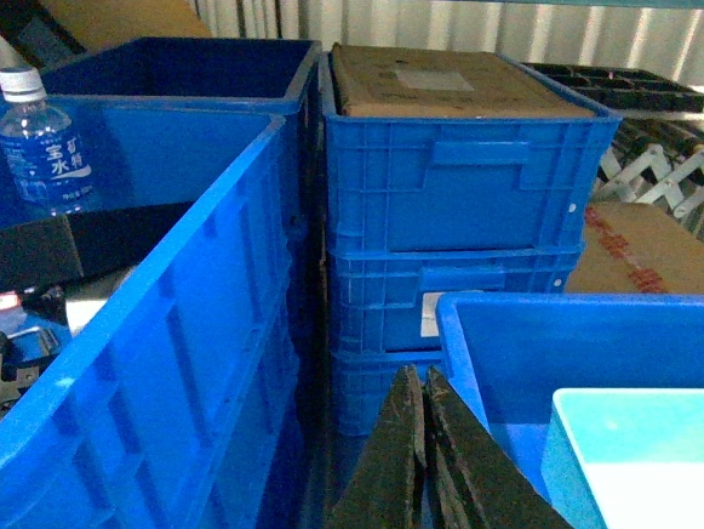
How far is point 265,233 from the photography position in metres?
0.47

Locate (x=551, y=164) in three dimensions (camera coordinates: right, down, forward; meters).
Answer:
(0.224, -0.113, 0.546)

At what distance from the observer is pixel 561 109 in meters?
0.56

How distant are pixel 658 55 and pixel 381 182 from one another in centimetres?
146.6

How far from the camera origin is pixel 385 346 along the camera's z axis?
0.66 meters

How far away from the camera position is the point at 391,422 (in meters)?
0.08

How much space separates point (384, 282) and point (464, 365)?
0.22 m

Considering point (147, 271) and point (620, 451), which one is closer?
point (147, 271)

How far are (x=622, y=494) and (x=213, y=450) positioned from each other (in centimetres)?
39.0

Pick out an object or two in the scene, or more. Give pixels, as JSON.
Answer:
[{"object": "water bottle", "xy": [41, 137]}]

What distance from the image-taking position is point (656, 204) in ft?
3.65

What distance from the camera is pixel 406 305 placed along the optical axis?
2.034ft

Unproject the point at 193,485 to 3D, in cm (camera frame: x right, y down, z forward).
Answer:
(-10.1, 14.1, 31.4)

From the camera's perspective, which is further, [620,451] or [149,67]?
[149,67]

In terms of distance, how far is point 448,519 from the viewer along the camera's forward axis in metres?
0.08

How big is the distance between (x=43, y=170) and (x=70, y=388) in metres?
0.36

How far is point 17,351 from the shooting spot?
1.433ft

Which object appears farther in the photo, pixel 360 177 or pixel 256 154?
pixel 360 177
